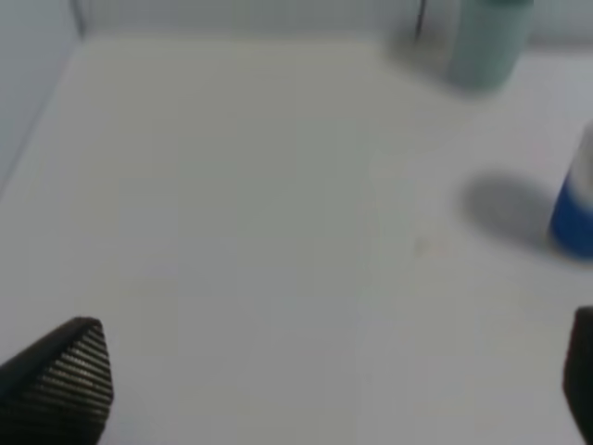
Q1. Depth estimate for the point at (111, 309), please. Roughly is fine.
A1. 17 in

Q2. Depth estimate for the point at (369, 77), please. Roughly is fine.
A2. 26 in

Q3. Depth estimate for the point at (561, 242), please. Roughly is fine.
A3. 19 in

Q4. Depth estimate for the point at (305, 382), please. Roughly is fine.
A4. 16 in

Q5. Depth estimate for the point at (85, 200), please. Roughly is fine.
A5. 20 in

Q6. Depth estimate for the point at (179, 389), please. Roughly is fine.
A6. 15 in

Q7. How far away from the viewer does the point at (243, 38) sit? Roughly is fine.
A7. 28 in

Q8. What distance is there between the point at (369, 77) and the point at (85, 200)? Roughly is fine.
A8. 13 in

